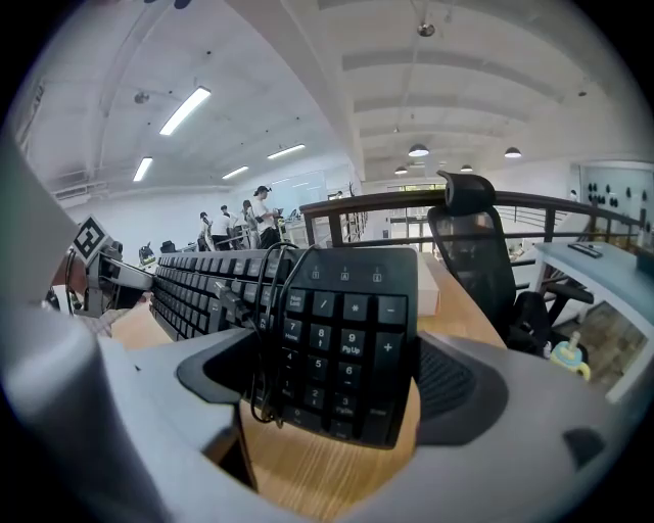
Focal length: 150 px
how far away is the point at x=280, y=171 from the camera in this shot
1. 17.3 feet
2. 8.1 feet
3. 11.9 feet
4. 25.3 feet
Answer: 1
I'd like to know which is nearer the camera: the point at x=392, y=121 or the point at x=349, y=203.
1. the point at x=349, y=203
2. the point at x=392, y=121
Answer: 1
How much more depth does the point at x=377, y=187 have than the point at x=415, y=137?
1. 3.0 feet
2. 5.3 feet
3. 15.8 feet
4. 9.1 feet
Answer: 4
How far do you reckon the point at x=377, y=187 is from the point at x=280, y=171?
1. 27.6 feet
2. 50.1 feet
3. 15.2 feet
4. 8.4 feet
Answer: 3
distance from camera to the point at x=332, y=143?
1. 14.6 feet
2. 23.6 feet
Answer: 1
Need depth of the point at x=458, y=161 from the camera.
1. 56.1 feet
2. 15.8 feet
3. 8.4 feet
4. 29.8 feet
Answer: 2
